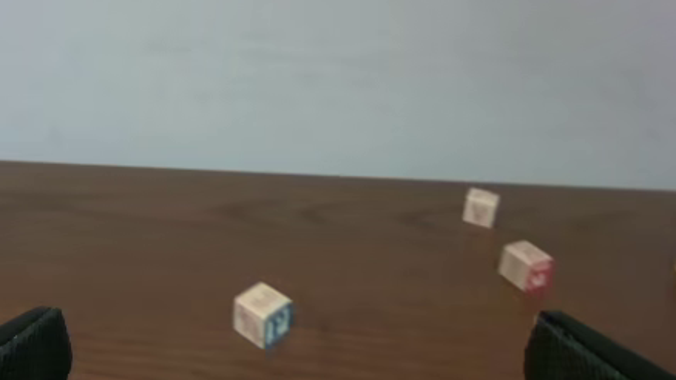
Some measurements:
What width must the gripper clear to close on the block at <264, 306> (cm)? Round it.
That'd be about 5 cm.

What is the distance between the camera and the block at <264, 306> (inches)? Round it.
14 in, roughly.

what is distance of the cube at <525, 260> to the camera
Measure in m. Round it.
Its depth is about 0.44 m.

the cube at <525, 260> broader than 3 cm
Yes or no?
yes

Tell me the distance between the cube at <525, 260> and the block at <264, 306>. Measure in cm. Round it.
Straight line: 24 cm.

